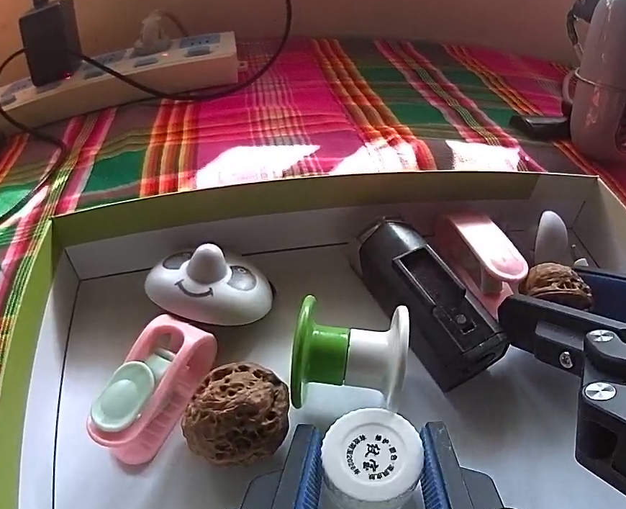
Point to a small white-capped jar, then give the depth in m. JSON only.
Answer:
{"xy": [373, 454], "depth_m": 0.103}

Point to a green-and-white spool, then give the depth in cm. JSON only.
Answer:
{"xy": [351, 353], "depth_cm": 11.8}

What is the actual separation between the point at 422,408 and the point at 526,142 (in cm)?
22.1

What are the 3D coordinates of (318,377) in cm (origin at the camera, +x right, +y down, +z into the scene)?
(0.1, 3.3, 11.8)

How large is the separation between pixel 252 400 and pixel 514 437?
86 mm

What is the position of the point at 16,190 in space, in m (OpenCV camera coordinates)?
(-0.184, -0.047, 0.230)

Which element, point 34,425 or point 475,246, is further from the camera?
point 475,246

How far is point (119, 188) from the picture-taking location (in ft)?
0.718

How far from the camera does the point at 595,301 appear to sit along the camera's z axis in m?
0.140

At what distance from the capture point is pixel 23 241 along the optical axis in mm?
194

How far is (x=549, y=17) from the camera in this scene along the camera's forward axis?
414 millimetres

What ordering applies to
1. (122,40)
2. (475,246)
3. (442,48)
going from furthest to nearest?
(442,48), (122,40), (475,246)

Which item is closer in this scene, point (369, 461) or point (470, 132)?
point (369, 461)

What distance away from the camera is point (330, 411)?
0.431 feet

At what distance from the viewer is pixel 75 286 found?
0.164 meters

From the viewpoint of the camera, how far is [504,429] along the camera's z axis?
0.413 feet

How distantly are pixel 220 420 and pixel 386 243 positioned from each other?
3.31 inches

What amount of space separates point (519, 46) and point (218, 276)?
477 mm

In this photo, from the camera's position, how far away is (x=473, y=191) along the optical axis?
17.6 cm

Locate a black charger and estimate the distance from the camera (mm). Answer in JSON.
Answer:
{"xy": [48, 42], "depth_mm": 275}
